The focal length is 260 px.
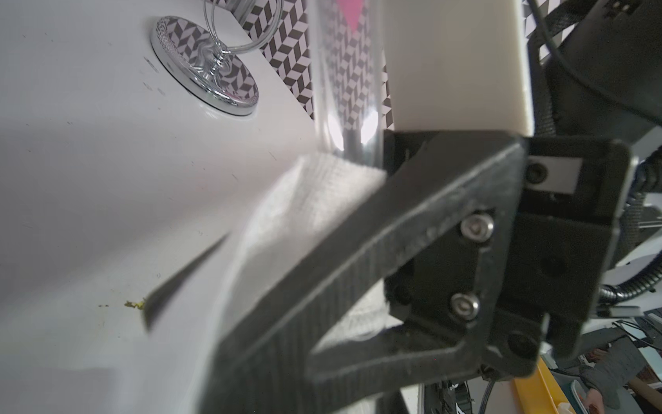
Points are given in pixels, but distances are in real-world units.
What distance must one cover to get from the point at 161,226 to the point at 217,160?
0.114 meters

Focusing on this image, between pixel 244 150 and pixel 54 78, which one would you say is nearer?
pixel 54 78

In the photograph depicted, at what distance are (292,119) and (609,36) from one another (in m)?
0.482

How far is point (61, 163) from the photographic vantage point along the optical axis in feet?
0.675

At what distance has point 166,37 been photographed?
343mm

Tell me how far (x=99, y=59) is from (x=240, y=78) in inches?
6.79

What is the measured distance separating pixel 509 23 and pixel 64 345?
250 mm

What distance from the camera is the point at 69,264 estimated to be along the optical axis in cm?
17.7

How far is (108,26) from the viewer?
0.310 metres

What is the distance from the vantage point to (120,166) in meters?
0.236

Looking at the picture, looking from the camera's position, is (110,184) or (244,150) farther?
(244,150)

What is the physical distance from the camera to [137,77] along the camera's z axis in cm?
30.3

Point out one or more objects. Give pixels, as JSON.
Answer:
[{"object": "white wipe", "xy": [310, 201]}]

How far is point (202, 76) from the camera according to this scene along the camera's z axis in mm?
356

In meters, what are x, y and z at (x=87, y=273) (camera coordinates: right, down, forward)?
(-0.163, 0.042, 0.181)

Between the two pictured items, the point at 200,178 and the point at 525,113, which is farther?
the point at 200,178

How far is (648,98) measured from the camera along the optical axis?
0.099 m

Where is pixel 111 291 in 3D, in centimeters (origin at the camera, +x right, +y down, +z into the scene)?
(-15.0, 5.5, 18.5)
